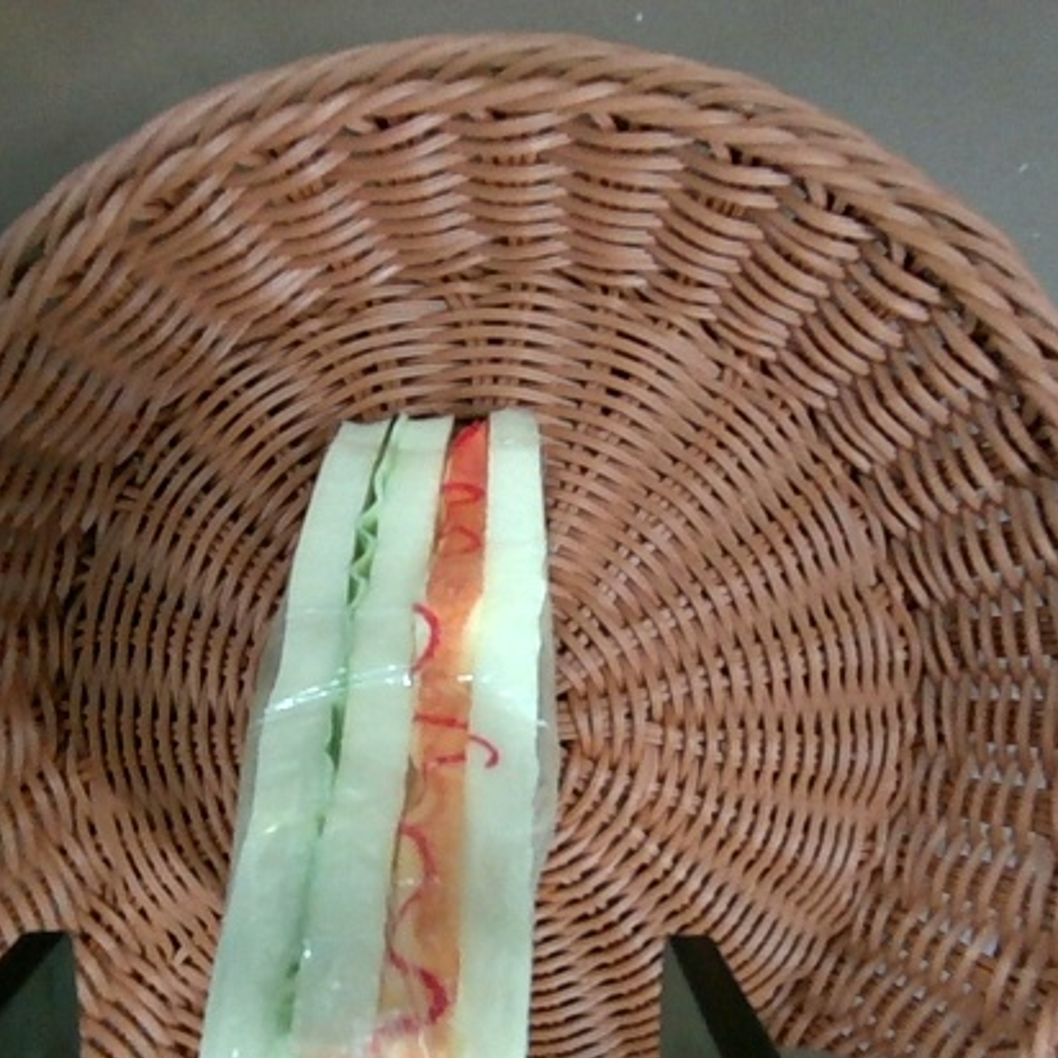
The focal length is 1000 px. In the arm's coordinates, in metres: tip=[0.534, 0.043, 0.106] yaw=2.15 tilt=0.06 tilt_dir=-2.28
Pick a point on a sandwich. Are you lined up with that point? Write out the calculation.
Sandwich: at (394, 797)
Going straight down, the gripper lands at: (377, 948)
Offset right in the image ~ 0.002 m
Offset up in the image ~ 0.024 m
Image right, in the arm's axes = (cos(yaw), sin(yaw)) = (cos(2.15), sin(2.15)) = (-0.547, 0.837)
Image up, in the arm's axes = (-sin(yaw), cos(yaw)) = (-0.837, -0.547)
Move = offset right * image right + offset up * image up = 0.002 * (-0.547, 0.837) + 0.024 * (-0.837, -0.547) = (-0.021, -0.011) m
New position = tip + move = (0.534, 0.043) + (-0.021, -0.011) = (0.513, 0.032) m
Distance to move = sqrt((-0.021)**2 + (-0.011)**2) = 0.024 m
Lined up (within 0.02 m)? 0.024 >= 0.02, so no
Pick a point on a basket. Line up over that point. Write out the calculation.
Basket: at (856, 514)
Going straight down, the gripper lands at: (377, 948)
Offset right in the image ~ 0.112 m
Offset up in the image ~ 0.071 m
Image right, in the arm's axes = (cos(yaw), sin(yaw)) = (cos(2.15), sin(2.15)) = (-0.547, 0.837)
Image up, in the arm's axes = (-sin(yaw), cos(yaw)) = (-0.837, -0.547)
Move = offset right * image right + offset up * image up = 0.112 * (-0.547, 0.837) + 0.071 * (-0.837, -0.547) = (-0.121, 0.055) m
New position = tip + move = (0.534, 0.043) + (-0.121, 0.055) = (0.413, 0.098) m
Distance to move = sqrt((-0.121)**2 + 0.055**2) = 0.133 m
Lined up to begin with (within 0.02 m)? 0.133 >= 0.02, so no
